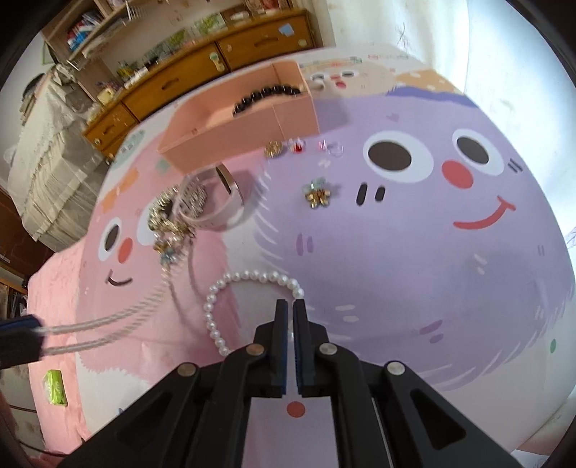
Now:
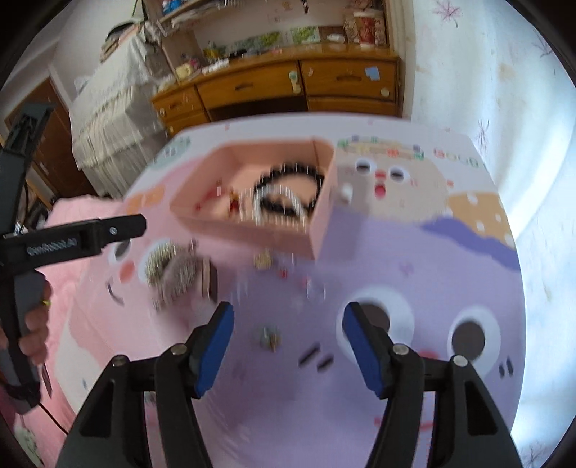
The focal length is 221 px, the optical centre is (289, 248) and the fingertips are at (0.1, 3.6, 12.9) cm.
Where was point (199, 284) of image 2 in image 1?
[216, 194]
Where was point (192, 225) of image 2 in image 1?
[184, 166]
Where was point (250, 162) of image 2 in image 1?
[217, 108]
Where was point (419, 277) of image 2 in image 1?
[407, 120]
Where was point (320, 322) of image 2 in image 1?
[354, 167]
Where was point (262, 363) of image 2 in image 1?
[323, 218]
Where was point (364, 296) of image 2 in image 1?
[375, 140]
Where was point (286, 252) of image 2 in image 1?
[291, 138]
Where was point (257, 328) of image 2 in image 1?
[299, 192]
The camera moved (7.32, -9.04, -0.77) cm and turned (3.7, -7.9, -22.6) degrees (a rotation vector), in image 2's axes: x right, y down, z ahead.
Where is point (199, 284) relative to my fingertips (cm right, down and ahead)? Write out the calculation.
Same point in image 1: (216, 194)
Lens distortion: small
Without the rotation = (216, 194) rotated by (-3.7, 7.9, 22.6) degrees = (271, 193)
Disparity in y = 193 - 284 = -91 px
Pixels from centre = 193 - 248 = -55 px
Depth = (focal length * move down - pixels from centre * move ahead) / disparity = (221 * (-9.04) - (-55) * (-0.77)) / (-91) = (-1997.84 - 42.35) / (-91) = -2040.19 / (-91) = 22.4 cm
Right of the camera: about -9.7 cm
Down from the camera: about 4.0 cm
From the fingertips = (right, down, depth) - fingertips = (-9.7, 4.0, 22.4) - (0.1, 3.6, 12.9) = (-9.8, 0.4, 9.5) cm
Between the fingers? no
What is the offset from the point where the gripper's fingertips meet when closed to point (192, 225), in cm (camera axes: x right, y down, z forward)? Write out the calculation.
Same point in image 1: (184, 166)
Lens distortion: too large to triangulate
Estimated depth: about 23.7 cm
Right of the camera: about -11.2 cm
Down from the camera: about -2.6 cm
From the fingertips = (right, down, depth) - fingertips = (-11.2, -2.6, 23.7) - (0.1, 3.6, 12.9) = (-11.3, -6.2, 10.8) cm
Between the fingers? no
